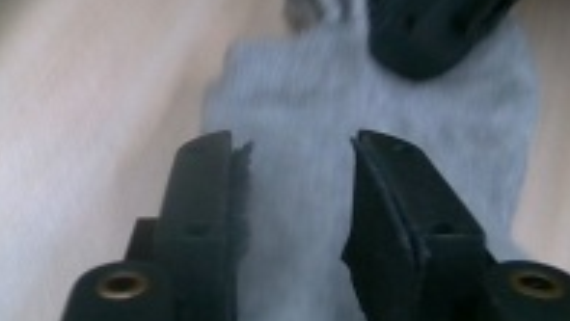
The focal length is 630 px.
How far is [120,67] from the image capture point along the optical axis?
14.2 centimetres

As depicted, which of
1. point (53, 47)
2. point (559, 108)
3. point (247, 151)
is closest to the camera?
point (247, 151)

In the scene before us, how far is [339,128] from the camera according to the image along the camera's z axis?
0.124m

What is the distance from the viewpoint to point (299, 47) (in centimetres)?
13.8

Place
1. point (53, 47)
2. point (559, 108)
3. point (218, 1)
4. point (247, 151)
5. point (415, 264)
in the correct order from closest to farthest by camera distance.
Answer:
point (415, 264), point (247, 151), point (53, 47), point (218, 1), point (559, 108)

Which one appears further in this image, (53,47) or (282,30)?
(282,30)

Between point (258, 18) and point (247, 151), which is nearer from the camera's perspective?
point (247, 151)

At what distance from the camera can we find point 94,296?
0.065 metres

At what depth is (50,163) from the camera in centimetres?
12.6

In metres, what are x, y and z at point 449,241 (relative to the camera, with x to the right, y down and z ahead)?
(0.018, 0.009, 0.072)

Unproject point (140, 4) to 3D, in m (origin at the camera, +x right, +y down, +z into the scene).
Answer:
(-0.036, -0.039, 0.152)

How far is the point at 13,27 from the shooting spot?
0.450 ft

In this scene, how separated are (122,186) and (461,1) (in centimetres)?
7.8

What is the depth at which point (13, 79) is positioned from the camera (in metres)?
0.131

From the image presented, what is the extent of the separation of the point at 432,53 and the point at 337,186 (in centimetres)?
4.0

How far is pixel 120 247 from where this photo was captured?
12.3 centimetres

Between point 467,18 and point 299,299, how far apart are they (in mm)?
69

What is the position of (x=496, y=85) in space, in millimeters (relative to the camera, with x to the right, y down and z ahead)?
(50, -18, 154)

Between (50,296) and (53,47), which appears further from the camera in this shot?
(53,47)

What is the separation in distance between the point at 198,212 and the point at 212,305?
12mm

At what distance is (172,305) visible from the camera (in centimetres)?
6.4

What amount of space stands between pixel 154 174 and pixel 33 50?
40 millimetres
